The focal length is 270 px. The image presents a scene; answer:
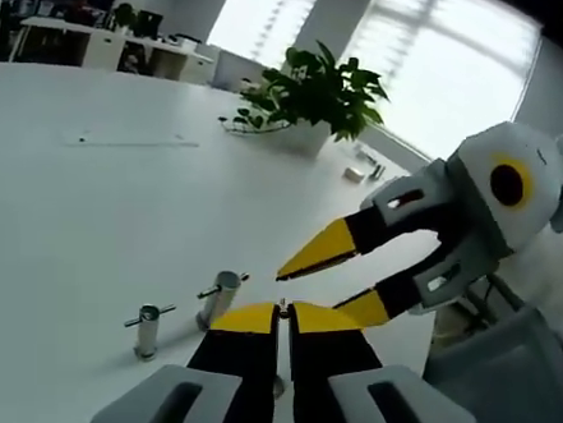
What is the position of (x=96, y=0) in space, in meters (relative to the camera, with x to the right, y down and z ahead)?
(-3.178, -3.455, 2.698)

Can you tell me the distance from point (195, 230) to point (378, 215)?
0.803 ft

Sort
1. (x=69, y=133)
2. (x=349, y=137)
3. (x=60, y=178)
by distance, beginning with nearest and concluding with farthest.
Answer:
(x=60, y=178)
(x=69, y=133)
(x=349, y=137)

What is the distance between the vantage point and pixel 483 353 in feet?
0.762

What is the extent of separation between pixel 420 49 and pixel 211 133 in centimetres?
238.2

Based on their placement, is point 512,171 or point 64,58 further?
point 64,58

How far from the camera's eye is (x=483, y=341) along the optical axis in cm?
24.5

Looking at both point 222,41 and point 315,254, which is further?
point 222,41

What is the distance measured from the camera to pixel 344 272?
0.401m

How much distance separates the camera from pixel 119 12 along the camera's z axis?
6.718 ft

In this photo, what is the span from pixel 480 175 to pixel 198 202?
1.150 ft

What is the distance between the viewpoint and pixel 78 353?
0.461ft

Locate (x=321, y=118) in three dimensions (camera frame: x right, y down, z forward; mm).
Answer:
(121, -280, 779)

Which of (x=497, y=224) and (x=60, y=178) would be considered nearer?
(x=497, y=224)

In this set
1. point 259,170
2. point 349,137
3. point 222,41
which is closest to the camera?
point 259,170

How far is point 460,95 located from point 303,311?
2582mm

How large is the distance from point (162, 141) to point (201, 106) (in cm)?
39.3

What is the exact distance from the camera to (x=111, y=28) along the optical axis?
2178mm

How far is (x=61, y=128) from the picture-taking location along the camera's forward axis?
0.347 metres

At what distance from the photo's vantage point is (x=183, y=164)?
0.455 meters

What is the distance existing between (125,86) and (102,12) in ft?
15.004

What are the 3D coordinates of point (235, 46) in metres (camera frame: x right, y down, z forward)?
(-0.661, -2.332, 3.315)

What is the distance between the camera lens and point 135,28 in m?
2.467
